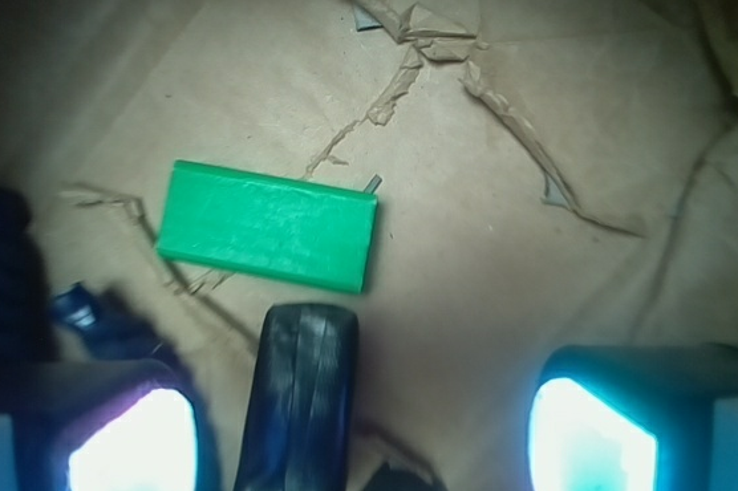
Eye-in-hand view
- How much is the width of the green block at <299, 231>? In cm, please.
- Approx. 2.8 cm.
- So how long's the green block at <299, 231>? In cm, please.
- Approx. 6.0 cm.
